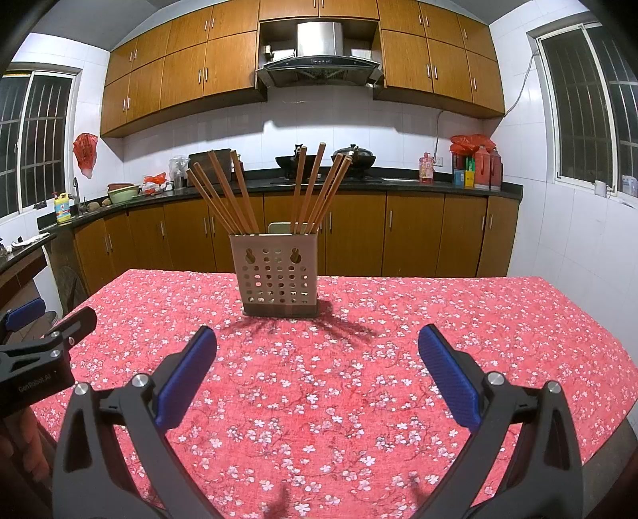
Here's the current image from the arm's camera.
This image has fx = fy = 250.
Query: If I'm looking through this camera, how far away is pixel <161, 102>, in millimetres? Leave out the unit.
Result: 1322
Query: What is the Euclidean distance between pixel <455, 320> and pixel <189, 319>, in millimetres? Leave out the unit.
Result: 461
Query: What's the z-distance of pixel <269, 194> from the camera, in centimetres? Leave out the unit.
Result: 142.3
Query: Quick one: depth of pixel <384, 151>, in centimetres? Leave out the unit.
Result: 182.9
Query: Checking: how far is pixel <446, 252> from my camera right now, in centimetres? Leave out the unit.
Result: 155.5
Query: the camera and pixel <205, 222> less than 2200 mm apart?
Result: Yep.
